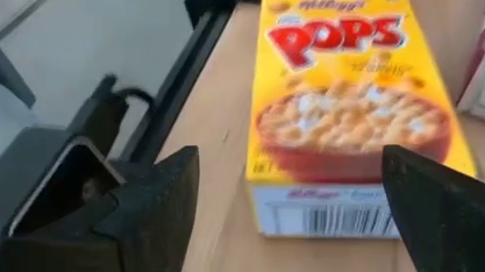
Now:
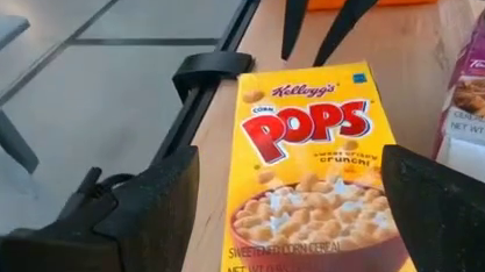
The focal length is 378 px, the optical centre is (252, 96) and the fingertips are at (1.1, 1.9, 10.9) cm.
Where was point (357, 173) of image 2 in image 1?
[391, 81]
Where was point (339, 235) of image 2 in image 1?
[371, 138]
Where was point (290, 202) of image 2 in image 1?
[319, 106]
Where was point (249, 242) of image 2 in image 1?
[275, 142]
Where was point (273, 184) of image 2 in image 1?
[302, 87]
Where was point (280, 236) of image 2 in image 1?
[310, 137]
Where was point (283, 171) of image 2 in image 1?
[311, 76]
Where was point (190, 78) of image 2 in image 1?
[203, 1]
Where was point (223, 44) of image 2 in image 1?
out of view
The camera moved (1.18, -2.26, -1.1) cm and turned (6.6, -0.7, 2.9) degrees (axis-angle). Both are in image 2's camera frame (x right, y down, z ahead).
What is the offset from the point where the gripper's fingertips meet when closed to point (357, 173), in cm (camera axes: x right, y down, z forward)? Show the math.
Match in image 1: (391, 81)
Lens distortion: small
With the camera's turn undone = (391, 81) rotated by (-6.6, 0.7, -2.9) degrees = (397, 117)
Disparity in y = 117 - 173 = -56 px
Pixels from centre = 117 - 96 = 21 px
Depth = (focal length * move down - pixels from centre * move ahead) / disparity = (378 * (-2.26) - 21 * (-1.1)) / (-56) = (-854.28 - (-23.1)) / (-56) = -831.18 / (-56) = 14.8 cm
Right of the camera = (x - centre x) * depth / focal length = (357 - 252) * 14.8 / 378 = 4.1 cm
Down from the camera = (y - centre y) * depth / focal length = (173 - 96) * 14.8 / 378 = 3.0 cm
From the fingertips = (right, down, depth) - fingertips = (4.1, 3.0, 14.8) - (1.1, 1.9, 10.9) = (3.0, 1.1, 3.9) cm
Would the fingertips close on that exact spot? no
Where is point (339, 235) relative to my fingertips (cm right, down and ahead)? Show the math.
Match in image 1: (371, 138)
Lens distortion: small
With the camera's turn undone = (371, 138) rotated by (-6.6, 0.7, -2.9) degrees = (382, 177)
Disparity in y = 177 - 235 = -58 px
Pixels from centre = 177 - 96 = 81 px
Depth = (focal length * move down - pixels from centre * move ahead) / disparity = (378 * (-2.26) - 81 * (-1.1)) / (-58) = (-854.28 - (-89.1)) / (-58) = -765.18 / (-58) = 13.2 cm
Right of the camera = (x - centre x) * depth / focal length = (339 - 252) * 13.2 / 378 = 3.0 cm
Down from the camera = (y - centre y) * depth / focal length = (235 - 96) * 13.2 / 378 = 4.9 cm
From the fingertips = (right, down, depth) - fingertips = (3.0, 4.9, 13.2) - (1.1, 1.9, 10.9) = (1.9, 3.0, 2.3) cm
Would the fingertips close on that exact spot? no
